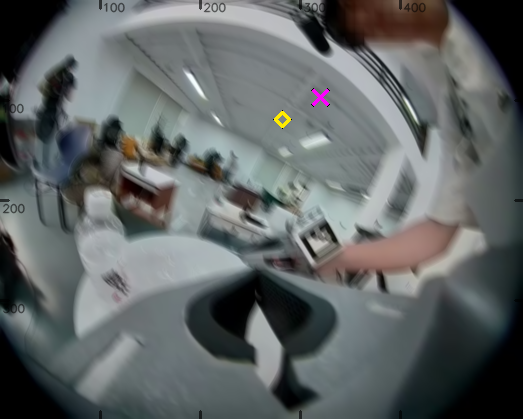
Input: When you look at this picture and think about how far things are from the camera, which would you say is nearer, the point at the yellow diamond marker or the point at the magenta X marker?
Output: The point at the magenta X marker.
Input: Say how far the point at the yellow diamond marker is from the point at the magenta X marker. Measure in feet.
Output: ~3.9 feet.
